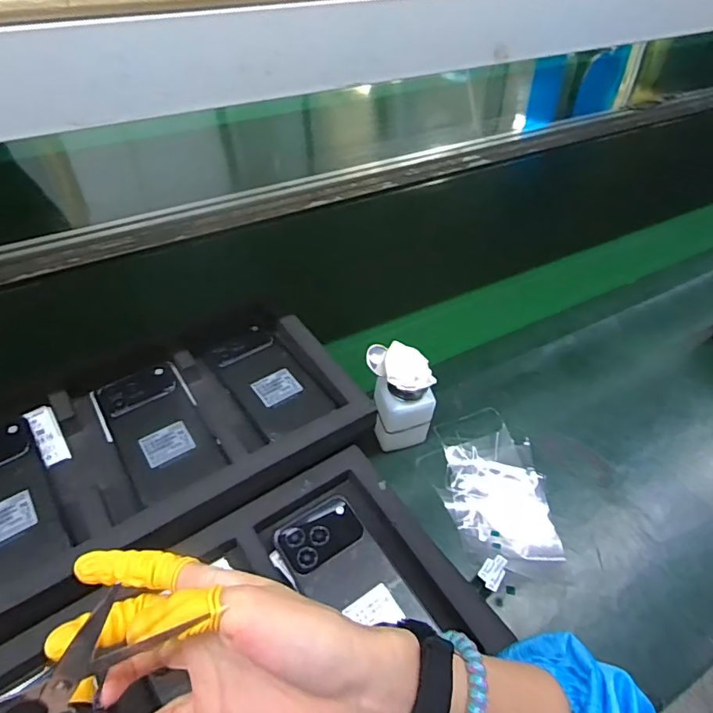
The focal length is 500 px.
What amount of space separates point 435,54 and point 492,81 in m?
2.064

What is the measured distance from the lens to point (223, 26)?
273 mm

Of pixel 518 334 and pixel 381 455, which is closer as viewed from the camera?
pixel 381 455

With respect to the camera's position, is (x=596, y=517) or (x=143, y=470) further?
(x=596, y=517)

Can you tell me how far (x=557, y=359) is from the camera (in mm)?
644

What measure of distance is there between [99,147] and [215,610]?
6.402ft

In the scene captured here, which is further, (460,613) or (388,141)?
(388,141)

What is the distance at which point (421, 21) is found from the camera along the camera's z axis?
33.6 cm

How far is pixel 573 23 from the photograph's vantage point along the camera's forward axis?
411 millimetres

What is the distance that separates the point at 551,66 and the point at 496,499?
2081 mm

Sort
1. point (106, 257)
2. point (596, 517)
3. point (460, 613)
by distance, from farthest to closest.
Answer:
point (106, 257) > point (596, 517) > point (460, 613)

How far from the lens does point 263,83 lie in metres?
0.300

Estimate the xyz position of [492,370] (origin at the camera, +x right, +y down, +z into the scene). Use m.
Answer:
(0.170, 0.018, 0.623)

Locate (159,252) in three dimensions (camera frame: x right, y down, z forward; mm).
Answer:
(-313, -166, 795)

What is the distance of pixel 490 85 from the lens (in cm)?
212.3

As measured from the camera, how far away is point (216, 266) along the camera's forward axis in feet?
2.724

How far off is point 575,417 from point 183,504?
1.455 feet

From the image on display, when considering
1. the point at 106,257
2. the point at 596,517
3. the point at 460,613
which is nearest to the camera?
the point at 460,613

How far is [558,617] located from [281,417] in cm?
30.9

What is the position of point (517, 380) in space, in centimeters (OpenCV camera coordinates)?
(19.7, 2.9, 61.0)

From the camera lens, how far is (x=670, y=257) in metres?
0.870

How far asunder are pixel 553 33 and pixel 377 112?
89.73 inches

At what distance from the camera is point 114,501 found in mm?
405
